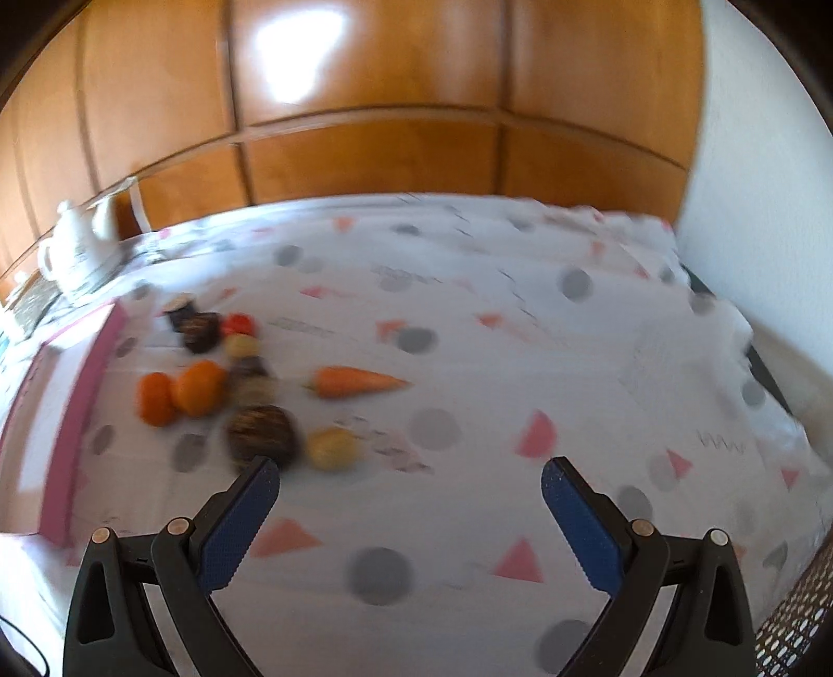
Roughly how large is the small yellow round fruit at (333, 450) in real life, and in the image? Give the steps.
Real span ≈ 2.4 cm
Endpoints: (333, 426), (333, 471)
Span in pixels = 471 − 426 = 45 px
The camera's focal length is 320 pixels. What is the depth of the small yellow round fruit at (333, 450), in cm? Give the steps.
Distance = focal length × real span / span in pixels = 320 × 2.4 / 45 = 17.1 cm
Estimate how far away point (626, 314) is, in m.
0.244
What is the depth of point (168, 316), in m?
0.246
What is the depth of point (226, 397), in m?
0.203
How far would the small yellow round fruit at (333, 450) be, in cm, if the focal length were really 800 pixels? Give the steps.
Distance = focal length × real span / span in pixels = 800 × 2.4 / 45 = 42.7 cm
